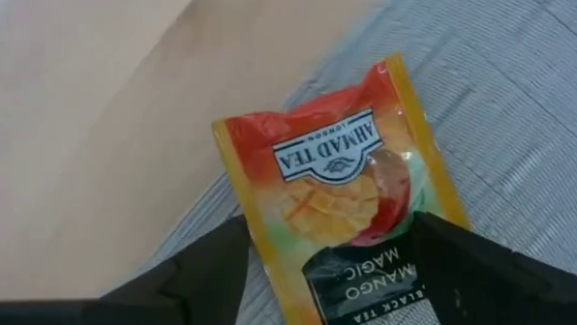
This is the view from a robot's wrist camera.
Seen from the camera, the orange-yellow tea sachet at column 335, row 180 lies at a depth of 9.1 cm.
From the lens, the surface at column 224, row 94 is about 10.7 cm away.
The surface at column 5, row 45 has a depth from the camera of 10.9 cm.
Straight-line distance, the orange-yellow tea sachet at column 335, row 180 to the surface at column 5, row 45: 11.4 cm.
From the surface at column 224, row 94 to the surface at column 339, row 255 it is 6.0 cm.
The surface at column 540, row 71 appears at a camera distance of 10.3 cm.
